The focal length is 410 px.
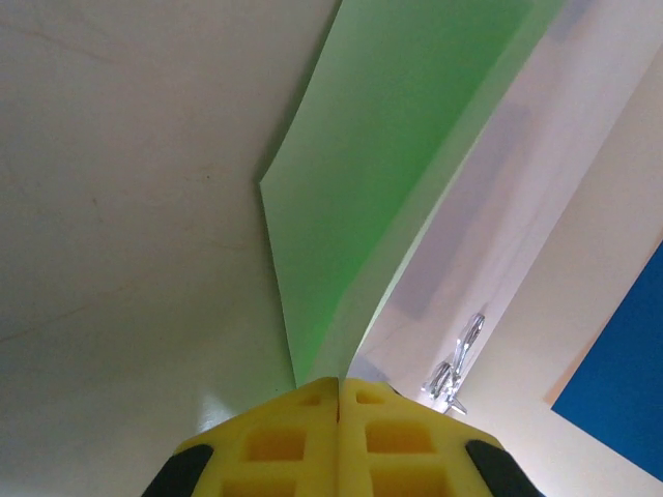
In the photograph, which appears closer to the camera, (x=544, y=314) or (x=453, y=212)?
(x=453, y=212)

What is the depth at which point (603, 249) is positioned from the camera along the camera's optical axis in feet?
1.962

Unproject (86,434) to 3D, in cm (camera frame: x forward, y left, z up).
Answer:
(8.5, 5.2, -3.9)

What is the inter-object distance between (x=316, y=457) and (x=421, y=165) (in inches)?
2.44

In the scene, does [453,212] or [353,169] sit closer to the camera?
[353,169]

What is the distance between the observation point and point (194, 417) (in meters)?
0.113

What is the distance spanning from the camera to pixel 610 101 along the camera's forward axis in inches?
16.96

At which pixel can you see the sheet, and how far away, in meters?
(399, 145), 0.090 meters

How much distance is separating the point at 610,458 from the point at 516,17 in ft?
2.386

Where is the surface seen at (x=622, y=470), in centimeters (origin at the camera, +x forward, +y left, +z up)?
(58.5, -42.0, -32.3)

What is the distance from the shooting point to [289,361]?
0.141m

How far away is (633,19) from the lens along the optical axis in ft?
1.022

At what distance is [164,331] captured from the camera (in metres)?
0.088

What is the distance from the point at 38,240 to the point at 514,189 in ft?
0.918

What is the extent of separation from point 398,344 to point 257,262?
0.163 m

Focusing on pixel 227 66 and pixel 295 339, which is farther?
pixel 295 339

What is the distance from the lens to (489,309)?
474 millimetres

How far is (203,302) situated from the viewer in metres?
0.093
